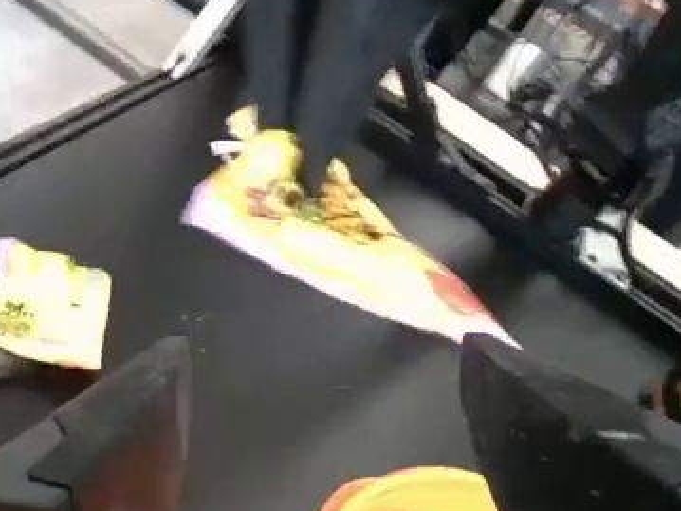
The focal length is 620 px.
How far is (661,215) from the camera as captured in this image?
2470mm

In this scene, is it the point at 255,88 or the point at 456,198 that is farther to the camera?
the point at 456,198

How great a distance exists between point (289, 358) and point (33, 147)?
0.234 m

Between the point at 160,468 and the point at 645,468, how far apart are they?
0.058 m

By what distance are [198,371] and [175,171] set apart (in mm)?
174

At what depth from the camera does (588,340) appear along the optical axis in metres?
0.561

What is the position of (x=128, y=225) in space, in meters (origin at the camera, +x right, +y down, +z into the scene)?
(-0.146, -0.021, 0.408)

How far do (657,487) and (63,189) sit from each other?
1.344 ft

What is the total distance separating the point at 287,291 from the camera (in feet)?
1.431

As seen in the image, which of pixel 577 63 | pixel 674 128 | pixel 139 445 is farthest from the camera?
pixel 577 63

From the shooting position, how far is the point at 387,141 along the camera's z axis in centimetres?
61.6

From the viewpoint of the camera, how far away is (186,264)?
16.14 inches

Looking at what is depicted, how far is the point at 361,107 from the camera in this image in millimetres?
158

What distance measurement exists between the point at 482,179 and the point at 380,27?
48.5 cm

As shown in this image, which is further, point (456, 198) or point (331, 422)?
point (456, 198)

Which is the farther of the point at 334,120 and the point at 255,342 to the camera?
the point at 255,342

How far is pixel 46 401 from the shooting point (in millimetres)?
304

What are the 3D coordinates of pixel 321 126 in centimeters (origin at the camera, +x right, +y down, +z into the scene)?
(-0.5, -3.1, 14.9)

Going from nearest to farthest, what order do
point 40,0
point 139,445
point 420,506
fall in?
1. point 139,445
2. point 420,506
3. point 40,0

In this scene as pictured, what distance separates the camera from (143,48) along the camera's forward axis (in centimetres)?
199.6

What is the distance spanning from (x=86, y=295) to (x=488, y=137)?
1.621 feet

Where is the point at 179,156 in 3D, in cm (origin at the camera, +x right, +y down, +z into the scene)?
(-12.8, -7.8, 47.7)

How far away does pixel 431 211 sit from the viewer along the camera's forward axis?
585mm
